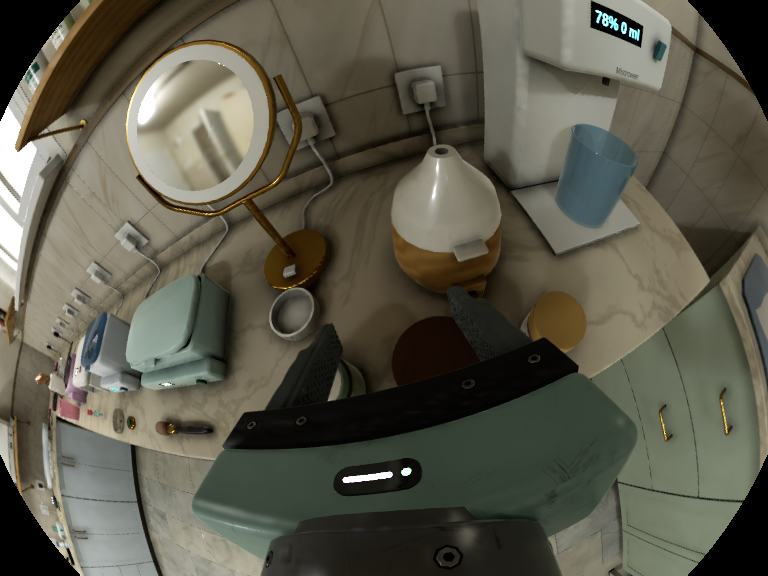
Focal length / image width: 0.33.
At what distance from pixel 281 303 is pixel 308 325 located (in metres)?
0.07

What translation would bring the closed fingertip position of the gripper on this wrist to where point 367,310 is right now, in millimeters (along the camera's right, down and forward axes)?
(-27, 3, 123)

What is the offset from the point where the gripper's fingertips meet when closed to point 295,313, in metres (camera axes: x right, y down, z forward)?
(-0.127, 0.010, 0.142)

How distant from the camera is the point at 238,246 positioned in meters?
0.44

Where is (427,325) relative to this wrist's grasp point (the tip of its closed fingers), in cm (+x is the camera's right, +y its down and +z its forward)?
(3.1, 0.8, 3.0)

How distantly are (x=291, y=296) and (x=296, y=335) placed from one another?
67 mm

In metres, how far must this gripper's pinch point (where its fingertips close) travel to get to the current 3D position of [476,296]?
0.12

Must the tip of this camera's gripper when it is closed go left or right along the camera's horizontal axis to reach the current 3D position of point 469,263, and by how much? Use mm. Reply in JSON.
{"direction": "right", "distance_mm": 75}

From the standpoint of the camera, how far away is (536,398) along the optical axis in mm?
47

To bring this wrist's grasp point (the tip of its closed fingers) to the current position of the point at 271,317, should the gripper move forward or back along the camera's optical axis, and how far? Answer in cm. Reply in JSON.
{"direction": "forward", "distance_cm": 13.0}

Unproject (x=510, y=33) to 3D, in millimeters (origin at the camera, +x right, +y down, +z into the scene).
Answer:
(141, -283, 150)

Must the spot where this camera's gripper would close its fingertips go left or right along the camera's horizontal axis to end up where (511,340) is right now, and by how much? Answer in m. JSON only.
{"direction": "right", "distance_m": 0.044}

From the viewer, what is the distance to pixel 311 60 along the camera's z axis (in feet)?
0.87

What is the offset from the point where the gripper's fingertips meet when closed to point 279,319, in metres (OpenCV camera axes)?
(-0.152, 0.019, 0.144)

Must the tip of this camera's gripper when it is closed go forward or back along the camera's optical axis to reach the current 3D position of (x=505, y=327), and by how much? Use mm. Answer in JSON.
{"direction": "back", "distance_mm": 83}

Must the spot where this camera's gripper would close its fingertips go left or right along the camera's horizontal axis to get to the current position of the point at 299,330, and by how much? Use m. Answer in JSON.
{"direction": "left", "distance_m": 0.110}

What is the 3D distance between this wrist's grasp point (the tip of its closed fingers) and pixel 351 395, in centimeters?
8.9

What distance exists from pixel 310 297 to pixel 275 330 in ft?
0.21

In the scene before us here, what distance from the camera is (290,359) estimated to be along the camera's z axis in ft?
0.97

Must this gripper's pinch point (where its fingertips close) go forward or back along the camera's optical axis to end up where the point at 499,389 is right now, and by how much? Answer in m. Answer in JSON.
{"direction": "back", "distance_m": 0.128}
